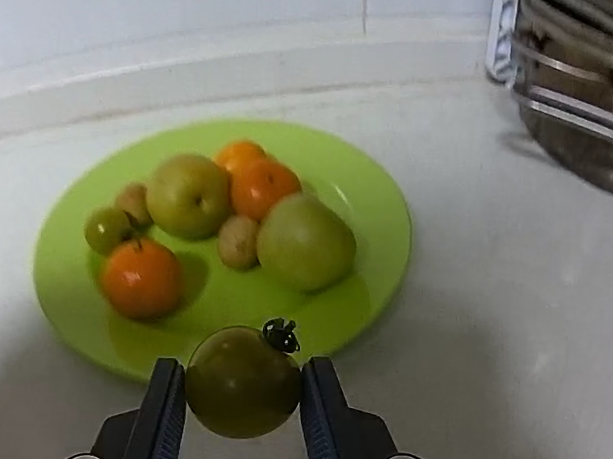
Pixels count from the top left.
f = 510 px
**Question:** Is the breadth of the green tomato smaller than 1.2 cm? Yes or no?
**Answer:** No.

**Question:** how far away is the green tomato from the camera in this shot
Round it.
**Answer:** About 11 cm from the camera.

